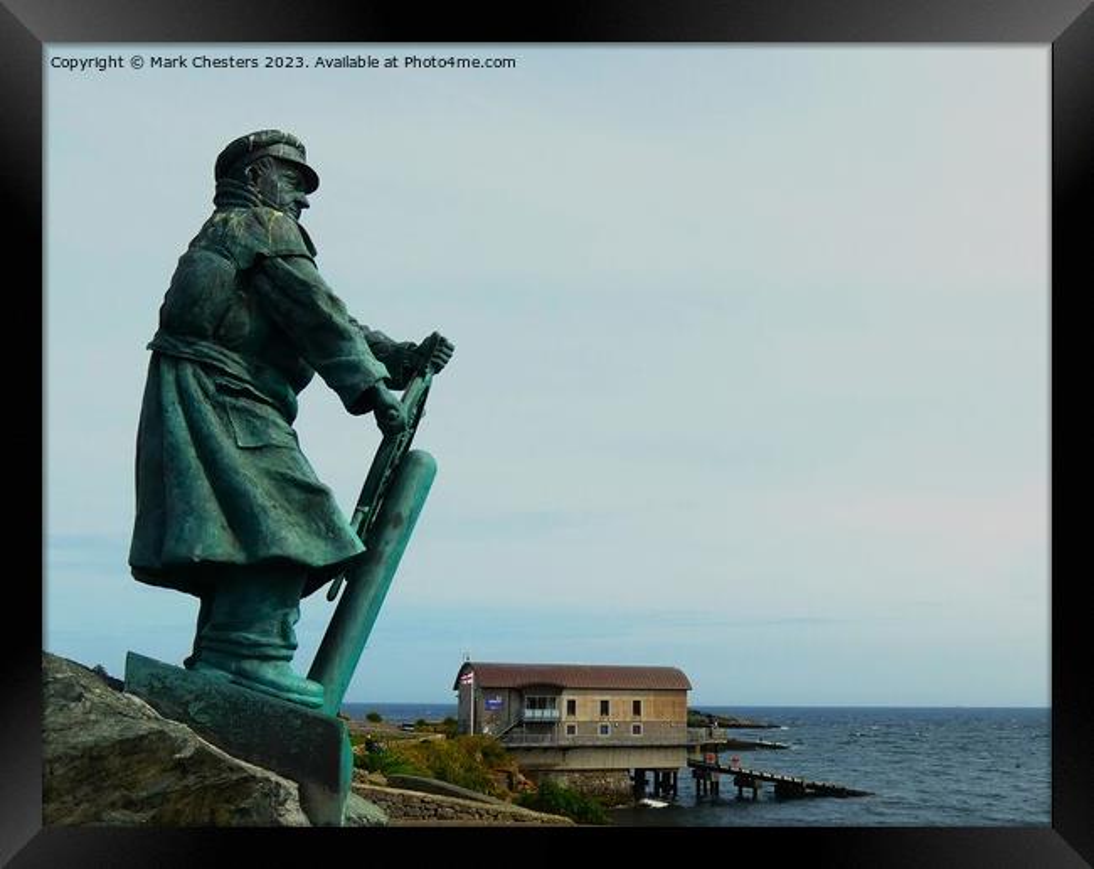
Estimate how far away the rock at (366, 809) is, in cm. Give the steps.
Endpoints: (344, 819), (388, 819)
Real span: about 20.6 cm
Span in pixels = 388 - 344 = 44 px
Focal length: about 1570 px
Depth = focal length * real span / span in pixels = 1570 * 20.6 / 44 = 735.0 cm
